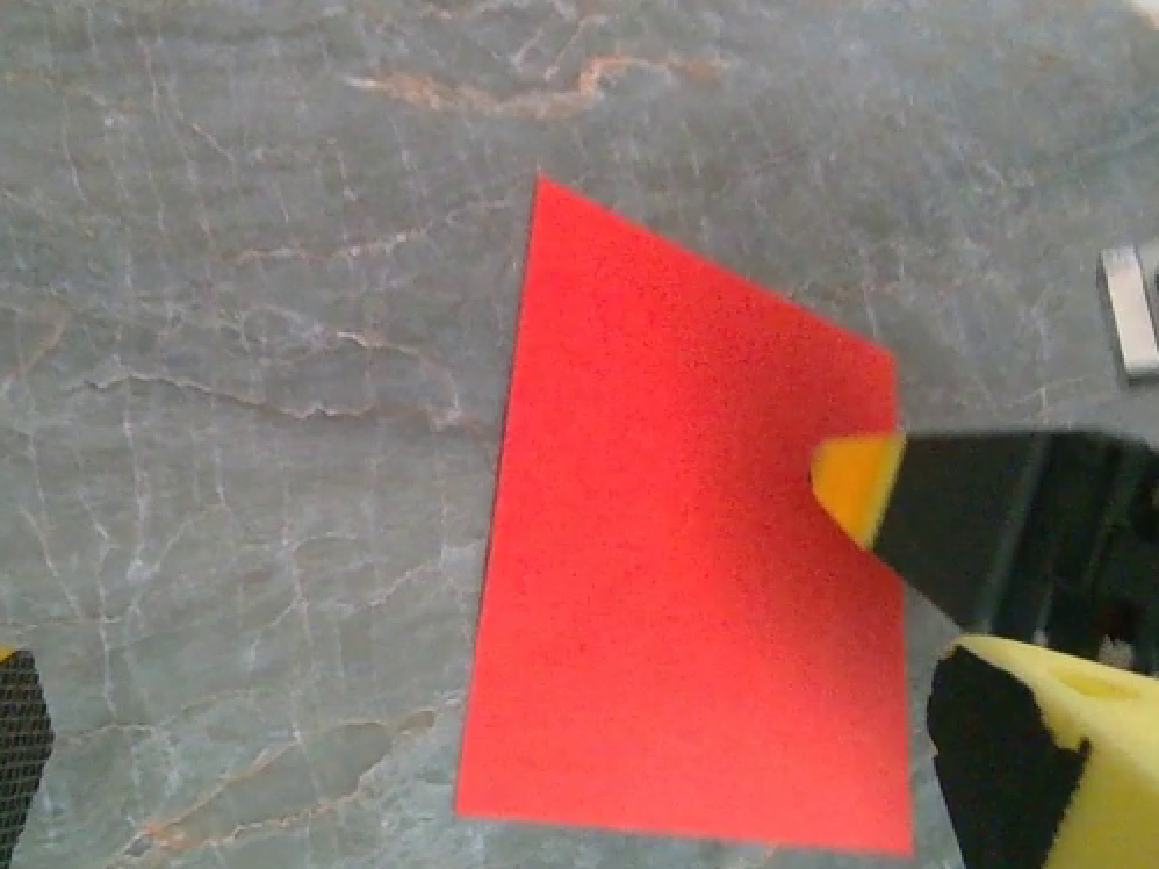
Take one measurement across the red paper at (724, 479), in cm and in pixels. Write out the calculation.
Actual size ≈ 18.8 cm
Edge pixels: (681, 832), (749, 285)
Apparent size = √((749 − 681)² + (832 − 285)²) = 551 px
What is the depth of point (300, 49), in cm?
26.3
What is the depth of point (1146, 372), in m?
0.271
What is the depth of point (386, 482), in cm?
24.3
